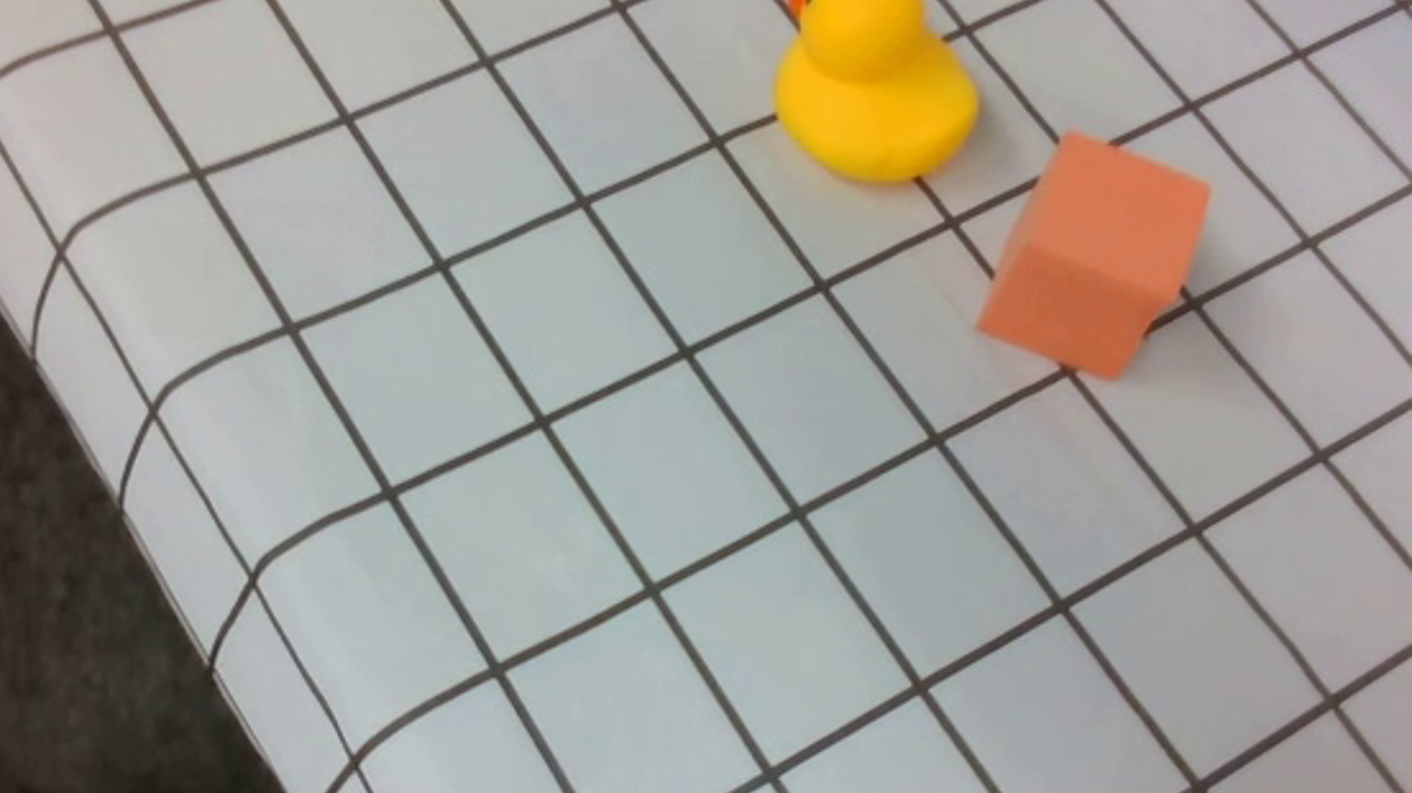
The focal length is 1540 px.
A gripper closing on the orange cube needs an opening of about 3.8 cm.
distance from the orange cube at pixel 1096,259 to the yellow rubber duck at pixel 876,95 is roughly 7.0 cm
